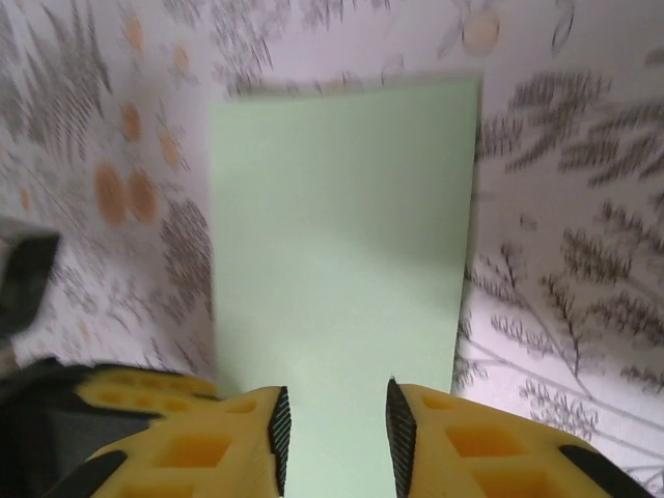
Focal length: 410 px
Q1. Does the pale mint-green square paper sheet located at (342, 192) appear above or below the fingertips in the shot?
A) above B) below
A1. A

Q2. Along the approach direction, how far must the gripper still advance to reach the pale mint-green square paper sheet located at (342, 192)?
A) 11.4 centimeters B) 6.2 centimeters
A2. B

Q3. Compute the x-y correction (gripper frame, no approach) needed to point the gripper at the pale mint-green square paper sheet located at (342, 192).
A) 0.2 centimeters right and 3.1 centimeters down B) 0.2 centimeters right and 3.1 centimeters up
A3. B

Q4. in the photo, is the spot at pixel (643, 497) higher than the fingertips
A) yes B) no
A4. B

